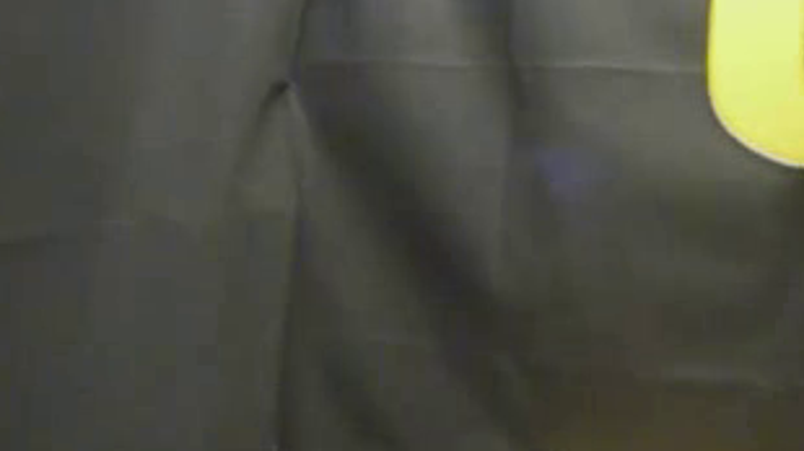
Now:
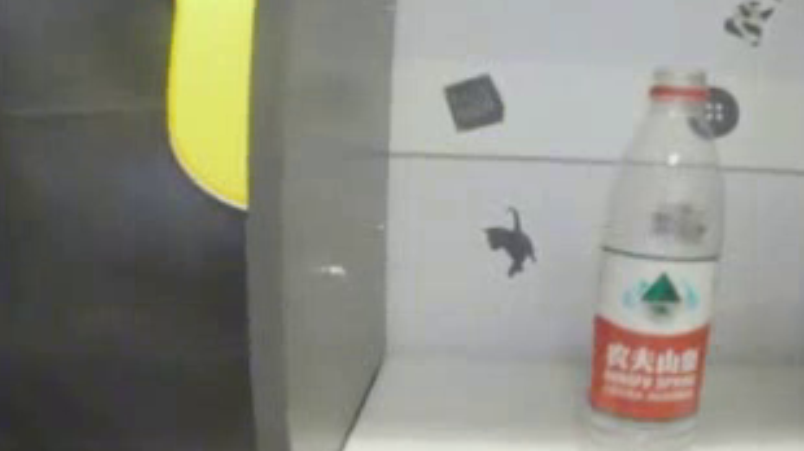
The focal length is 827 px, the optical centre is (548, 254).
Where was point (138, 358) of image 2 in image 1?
[665, 282]
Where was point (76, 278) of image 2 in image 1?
[615, 209]
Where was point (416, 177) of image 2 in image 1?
out of view
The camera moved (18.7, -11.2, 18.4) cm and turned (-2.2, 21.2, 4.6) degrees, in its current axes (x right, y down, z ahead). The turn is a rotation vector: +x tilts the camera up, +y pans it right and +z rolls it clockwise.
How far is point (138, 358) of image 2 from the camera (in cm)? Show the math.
Same point in image 1: (665, 282)
Lens distortion: too large to triangulate
Depth: about 73.0 cm
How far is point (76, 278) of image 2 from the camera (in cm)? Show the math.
Same point in image 1: (615, 209)
Lens distortion: too large to triangulate
Depth: about 71.5 cm
